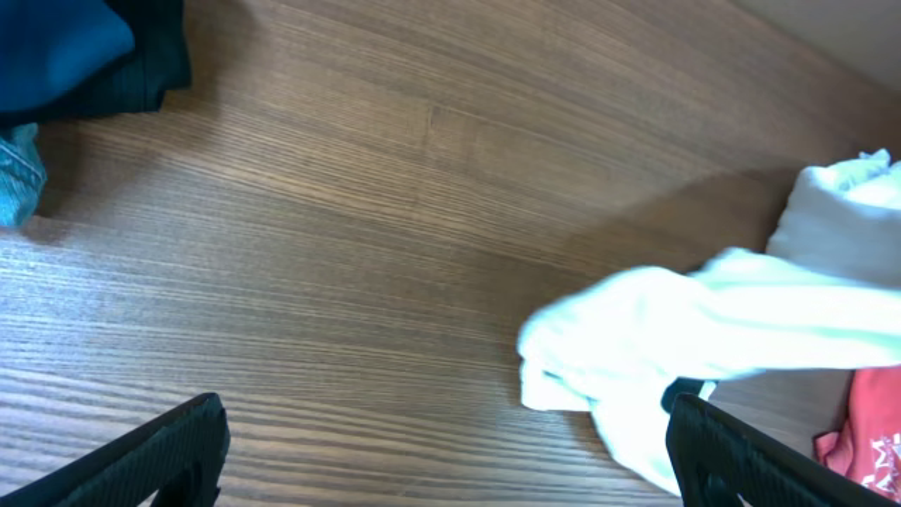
How far must the end effector move forward until its tips are level with the white cloth seen at <617, 361>? 16.4 cm
On which side, left or right, of the fingers is the white cloth seen at <617, 361>? Right
